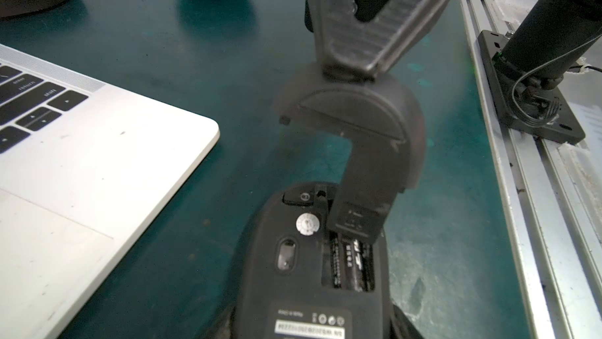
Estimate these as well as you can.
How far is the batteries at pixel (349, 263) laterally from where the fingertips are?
right by 14 mm

